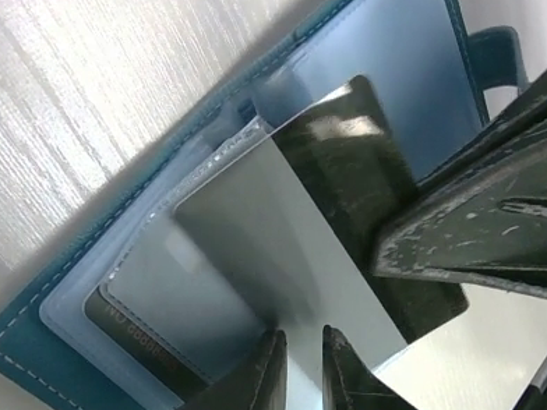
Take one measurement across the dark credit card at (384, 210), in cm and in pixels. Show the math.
Actual size ≈ 2.4 cm
Edges: (339, 240), (413, 191)
Size in the image = √((413 − 339)² + (240 − 191)²) = 89 px
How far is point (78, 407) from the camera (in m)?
0.117
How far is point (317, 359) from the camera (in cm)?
15.5
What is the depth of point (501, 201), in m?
0.135
